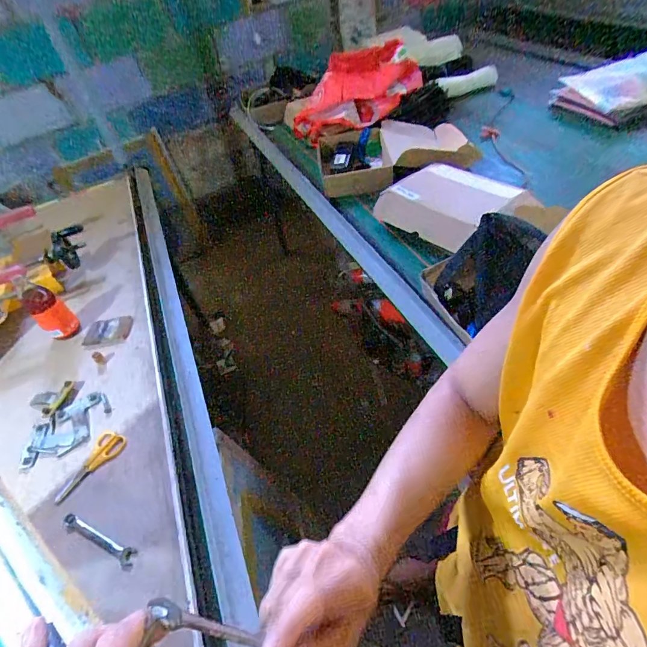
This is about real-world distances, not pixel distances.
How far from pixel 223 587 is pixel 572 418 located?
0.500 meters

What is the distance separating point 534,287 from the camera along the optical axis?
308 millimetres

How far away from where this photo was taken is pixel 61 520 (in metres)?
0.619

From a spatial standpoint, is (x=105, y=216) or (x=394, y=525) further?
(x=105, y=216)

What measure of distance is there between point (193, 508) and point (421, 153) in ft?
3.424

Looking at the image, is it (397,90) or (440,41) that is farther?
(440,41)

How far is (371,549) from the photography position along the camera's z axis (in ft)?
1.148

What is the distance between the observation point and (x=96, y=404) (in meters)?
0.750

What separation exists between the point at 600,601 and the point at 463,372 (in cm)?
22.0

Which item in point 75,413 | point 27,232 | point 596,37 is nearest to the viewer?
point 75,413

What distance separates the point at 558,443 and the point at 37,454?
0.810m

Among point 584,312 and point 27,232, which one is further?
point 27,232

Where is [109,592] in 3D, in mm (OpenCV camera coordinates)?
(-290, 366, 538)

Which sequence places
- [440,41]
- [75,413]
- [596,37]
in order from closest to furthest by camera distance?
[75,413] < [596,37] < [440,41]

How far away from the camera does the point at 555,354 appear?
285 millimetres

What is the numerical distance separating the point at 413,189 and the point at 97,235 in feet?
2.974

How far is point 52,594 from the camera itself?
0.267 meters

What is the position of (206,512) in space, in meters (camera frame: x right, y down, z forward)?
(-0.180, 0.289, 0.607)

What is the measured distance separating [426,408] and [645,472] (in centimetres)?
22.3

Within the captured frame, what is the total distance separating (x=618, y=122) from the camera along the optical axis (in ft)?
3.467

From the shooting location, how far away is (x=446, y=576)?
1.856ft

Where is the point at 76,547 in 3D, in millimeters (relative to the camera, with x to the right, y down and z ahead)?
(-366, 333, 587)

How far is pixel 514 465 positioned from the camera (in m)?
0.348
